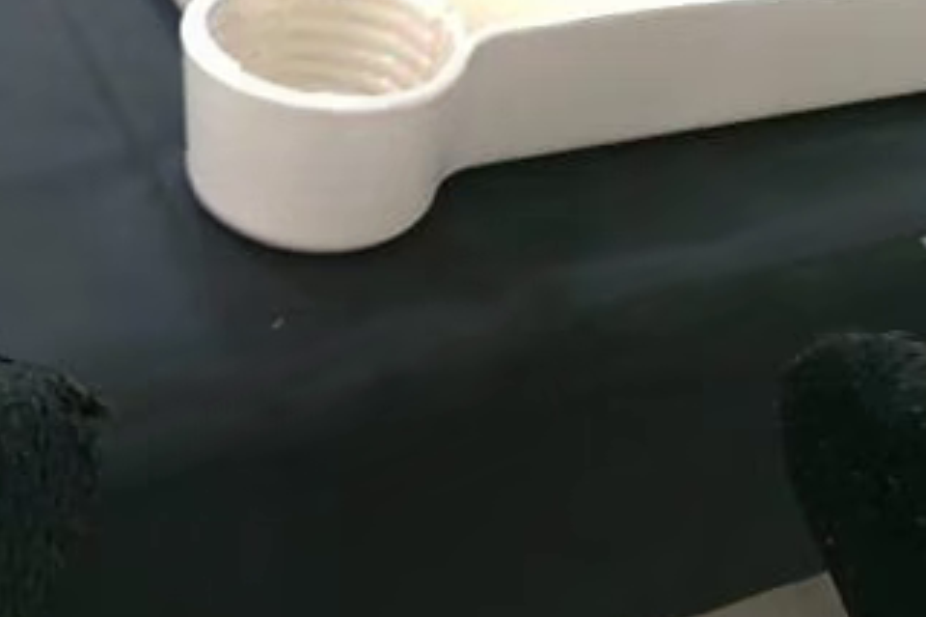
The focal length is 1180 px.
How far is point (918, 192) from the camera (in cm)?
29.9
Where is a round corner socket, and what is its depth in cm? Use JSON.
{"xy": [322, 70], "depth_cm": 27.3}
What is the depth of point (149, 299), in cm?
24.2
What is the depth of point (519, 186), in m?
0.28
